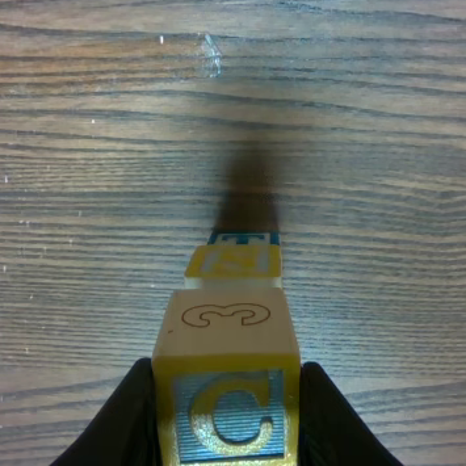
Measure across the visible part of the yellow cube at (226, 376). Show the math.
Real size ≈ 2.8 cm
Opposite edges: (155, 376), (298, 376)
Size in pixels = 298 - 155 = 143 px
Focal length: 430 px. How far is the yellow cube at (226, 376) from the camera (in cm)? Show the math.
Depth = focal length * real size / size in pixels = 430 * 2.8 / 143 = 8.4 cm
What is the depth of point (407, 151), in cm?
17.2
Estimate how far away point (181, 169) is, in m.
0.180
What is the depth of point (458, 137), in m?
0.169
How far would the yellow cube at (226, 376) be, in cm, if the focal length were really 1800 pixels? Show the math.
Depth = focal length * real size / size in pixels = 1800 * 2.8 / 143 = 35.2 cm
